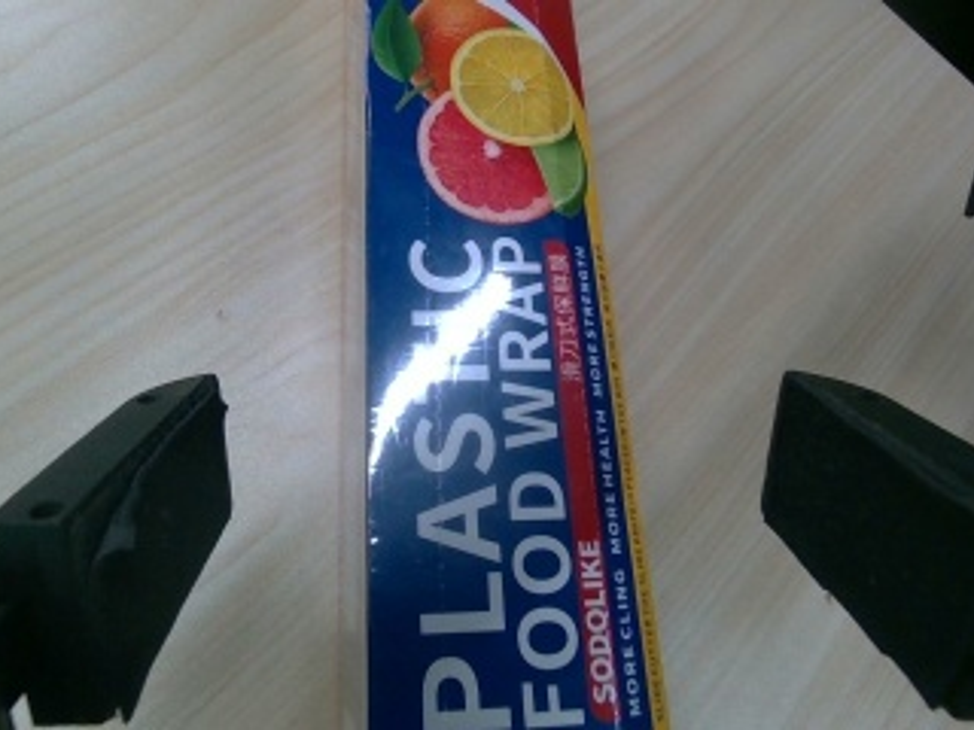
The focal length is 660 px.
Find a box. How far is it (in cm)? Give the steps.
Location: (503, 457)
Opposite edges: (366, 364), (619, 364)
Size in pixels = 619 - 366 = 253 px
Actual size ≈ 4.8 cm
Depth = focal length · actual size / size in pixels = 660 · 4.8 / 253 = 12.5 cm
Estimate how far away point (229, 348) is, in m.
0.164
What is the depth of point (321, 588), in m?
0.151
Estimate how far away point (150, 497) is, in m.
0.076
